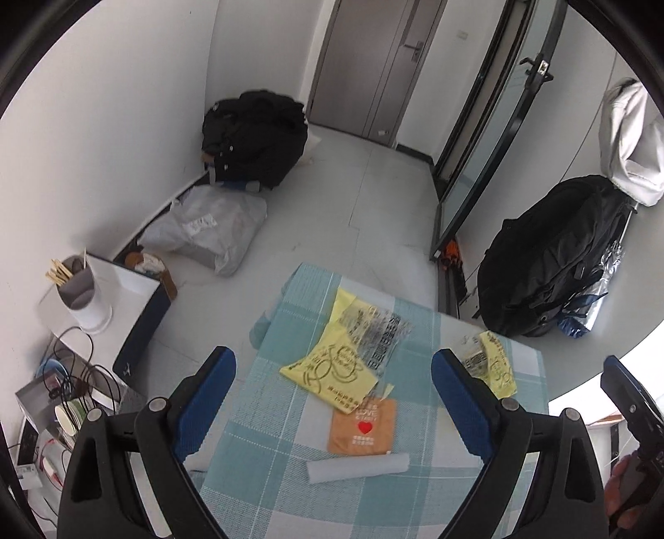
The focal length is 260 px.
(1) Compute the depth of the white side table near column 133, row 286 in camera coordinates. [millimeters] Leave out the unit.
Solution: 537
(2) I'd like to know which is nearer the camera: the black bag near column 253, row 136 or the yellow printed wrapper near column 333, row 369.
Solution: yellow printed wrapper
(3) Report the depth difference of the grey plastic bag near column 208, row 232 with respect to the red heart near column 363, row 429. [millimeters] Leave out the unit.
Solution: 510
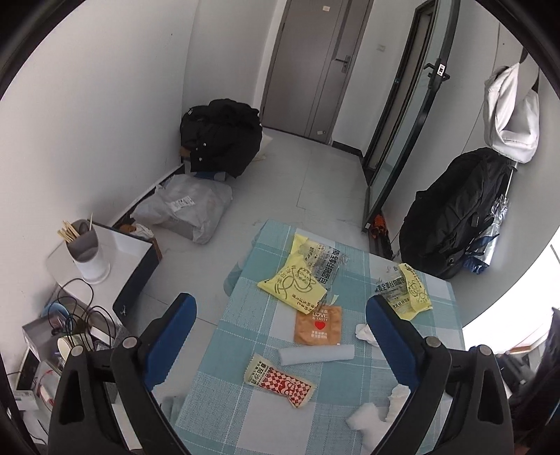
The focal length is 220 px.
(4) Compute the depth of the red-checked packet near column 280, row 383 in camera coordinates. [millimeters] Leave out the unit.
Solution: 199
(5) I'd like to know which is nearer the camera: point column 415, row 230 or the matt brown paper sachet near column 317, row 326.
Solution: matt brown paper sachet near column 317, row 326
